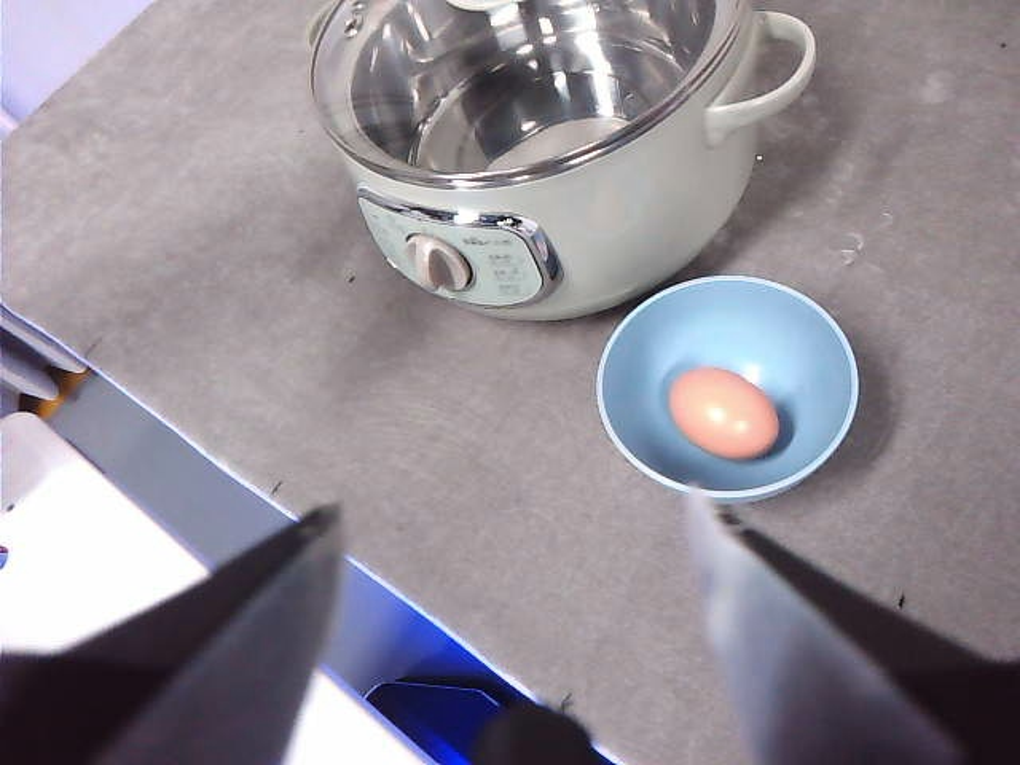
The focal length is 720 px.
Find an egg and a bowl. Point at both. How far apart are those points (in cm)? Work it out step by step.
Egg: at (724, 413), depth ≈ 35.8 cm
Bowl: at (753, 327), depth ≈ 38.2 cm
Offset across the image ≈ 5.0 cm
Depth offset = 38.2 − 35.8 = 2.4 cm
Straight-line distance = √(offset across the image² + depth offset²) = √(5.0² + 2.4²) = 5.5 cm
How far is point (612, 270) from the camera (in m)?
0.385
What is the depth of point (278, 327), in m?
0.507
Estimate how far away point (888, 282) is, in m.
0.408
